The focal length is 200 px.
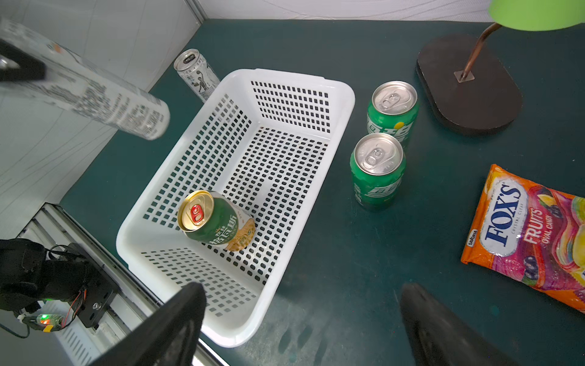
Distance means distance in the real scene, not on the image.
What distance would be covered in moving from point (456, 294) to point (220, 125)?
448mm

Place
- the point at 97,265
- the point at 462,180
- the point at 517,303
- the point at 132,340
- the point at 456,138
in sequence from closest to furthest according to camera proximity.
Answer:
the point at 132,340, the point at 517,303, the point at 462,180, the point at 456,138, the point at 97,265

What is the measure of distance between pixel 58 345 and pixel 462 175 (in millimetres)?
753

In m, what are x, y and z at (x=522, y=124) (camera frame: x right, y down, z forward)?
(0.365, -0.083, 0.332)

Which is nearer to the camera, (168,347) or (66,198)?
(168,347)

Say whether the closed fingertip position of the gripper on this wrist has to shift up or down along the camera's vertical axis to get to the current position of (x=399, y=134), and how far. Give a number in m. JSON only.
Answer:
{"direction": "up", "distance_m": 0.108}

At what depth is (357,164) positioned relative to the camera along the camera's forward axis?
0.832 ft

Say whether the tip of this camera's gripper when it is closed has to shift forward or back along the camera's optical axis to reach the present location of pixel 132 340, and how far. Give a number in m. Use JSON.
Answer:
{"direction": "back", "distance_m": 0.034}

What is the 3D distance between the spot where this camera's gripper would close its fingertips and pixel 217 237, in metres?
0.219

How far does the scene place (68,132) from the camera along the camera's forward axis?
539 mm

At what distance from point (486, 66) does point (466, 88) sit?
6.4 centimetres

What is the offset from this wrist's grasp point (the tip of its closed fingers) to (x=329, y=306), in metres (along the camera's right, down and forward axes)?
(0.045, 0.119, 0.199)

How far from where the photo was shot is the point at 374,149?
254mm

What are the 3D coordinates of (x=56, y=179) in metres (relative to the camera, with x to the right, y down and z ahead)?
(-0.637, 0.001, 0.541)

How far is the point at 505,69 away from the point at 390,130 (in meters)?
0.306

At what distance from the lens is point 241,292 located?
289 millimetres

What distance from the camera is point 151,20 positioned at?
63.2 cm

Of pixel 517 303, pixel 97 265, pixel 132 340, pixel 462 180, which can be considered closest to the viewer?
pixel 132 340

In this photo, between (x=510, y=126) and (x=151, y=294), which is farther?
(x=151, y=294)

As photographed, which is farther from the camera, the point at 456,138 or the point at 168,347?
the point at 456,138

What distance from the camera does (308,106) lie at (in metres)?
0.379

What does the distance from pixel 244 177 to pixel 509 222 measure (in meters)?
0.413

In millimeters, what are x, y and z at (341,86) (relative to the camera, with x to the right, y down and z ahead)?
(69, -137, 325)

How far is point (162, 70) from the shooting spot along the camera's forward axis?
0.693 meters

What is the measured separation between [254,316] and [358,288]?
6.06 inches

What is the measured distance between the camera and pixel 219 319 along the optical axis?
23.1 centimetres

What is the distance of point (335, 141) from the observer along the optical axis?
11.15 inches
